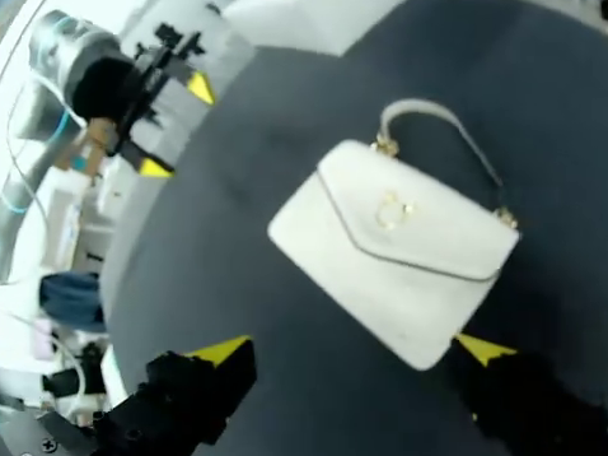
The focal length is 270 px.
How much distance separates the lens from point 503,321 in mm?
178

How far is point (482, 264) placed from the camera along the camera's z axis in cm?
16.0

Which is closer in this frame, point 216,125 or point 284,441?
point 284,441

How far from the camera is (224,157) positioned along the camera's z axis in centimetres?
47.8

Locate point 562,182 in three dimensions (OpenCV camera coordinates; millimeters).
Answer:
(249, -49, 170)

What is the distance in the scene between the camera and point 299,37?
415mm

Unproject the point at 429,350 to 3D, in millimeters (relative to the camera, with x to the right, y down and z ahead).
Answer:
(86, 87, 161)

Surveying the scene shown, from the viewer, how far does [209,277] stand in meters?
0.403

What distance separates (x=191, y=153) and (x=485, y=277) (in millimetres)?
606

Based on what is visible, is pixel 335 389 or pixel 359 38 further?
pixel 359 38

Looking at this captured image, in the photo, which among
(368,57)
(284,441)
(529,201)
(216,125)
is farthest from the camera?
(216,125)

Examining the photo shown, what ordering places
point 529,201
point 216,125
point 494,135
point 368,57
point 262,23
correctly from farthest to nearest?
point 216,125 → point 262,23 → point 368,57 → point 494,135 → point 529,201

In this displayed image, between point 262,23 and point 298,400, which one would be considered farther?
point 262,23

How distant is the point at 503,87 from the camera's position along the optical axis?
227mm

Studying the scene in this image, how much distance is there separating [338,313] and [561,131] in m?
0.323

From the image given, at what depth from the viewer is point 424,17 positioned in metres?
0.325

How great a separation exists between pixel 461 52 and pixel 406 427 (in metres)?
0.464

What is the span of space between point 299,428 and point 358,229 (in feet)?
0.786

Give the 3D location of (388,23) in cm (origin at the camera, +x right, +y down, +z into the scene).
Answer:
(13.1, -36.8, 36.3)

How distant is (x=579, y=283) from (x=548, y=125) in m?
0.174

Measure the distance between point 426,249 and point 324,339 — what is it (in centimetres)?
15.0

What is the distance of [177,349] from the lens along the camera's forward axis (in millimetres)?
412

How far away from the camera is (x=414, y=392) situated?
0.665ft
